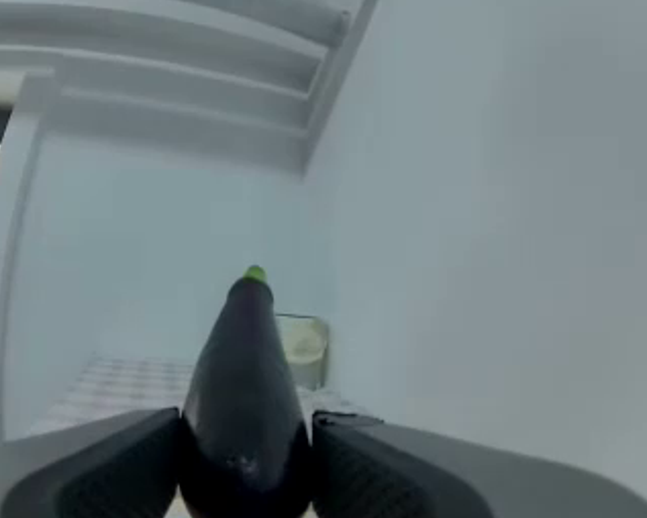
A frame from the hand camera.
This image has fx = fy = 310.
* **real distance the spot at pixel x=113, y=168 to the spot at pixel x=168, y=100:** 329 millimeters.
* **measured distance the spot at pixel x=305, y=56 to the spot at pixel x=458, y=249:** 1025 millimeters.
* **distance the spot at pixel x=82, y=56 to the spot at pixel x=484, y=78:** 1256 millimeters.
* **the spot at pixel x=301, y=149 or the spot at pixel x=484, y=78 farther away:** The spot at pixel x=301, y=149.
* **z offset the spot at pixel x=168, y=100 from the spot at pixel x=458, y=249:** 420 millimeters.
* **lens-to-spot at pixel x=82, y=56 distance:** 789 millimeters.
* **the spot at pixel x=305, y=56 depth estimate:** 1117 millimeters.
